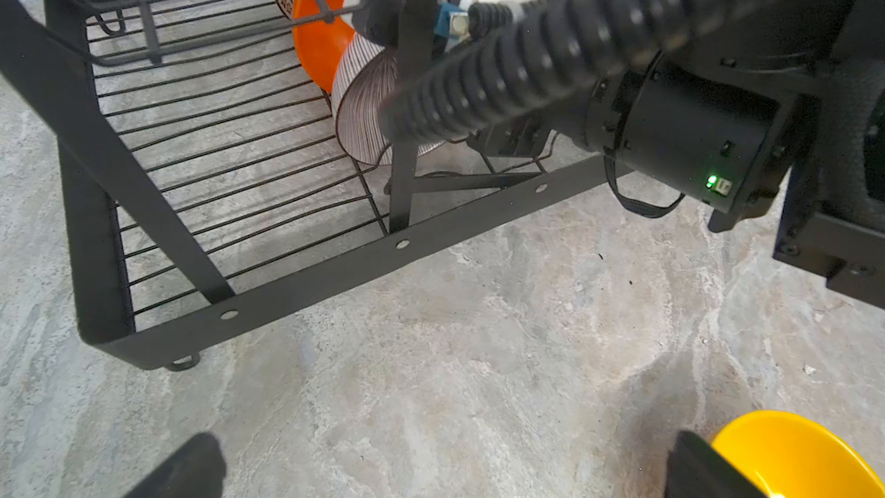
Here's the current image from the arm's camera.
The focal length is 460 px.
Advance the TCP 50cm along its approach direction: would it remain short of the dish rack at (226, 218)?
no
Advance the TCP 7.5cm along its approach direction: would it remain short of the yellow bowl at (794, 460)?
yes
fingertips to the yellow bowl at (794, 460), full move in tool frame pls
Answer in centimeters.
right 19.2; down 14.6; forward 9.8
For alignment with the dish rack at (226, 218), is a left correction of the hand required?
yes
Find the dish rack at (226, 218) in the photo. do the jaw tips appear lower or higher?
lower
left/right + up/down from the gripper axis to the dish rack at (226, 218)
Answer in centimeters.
left 14.8; down 6.9
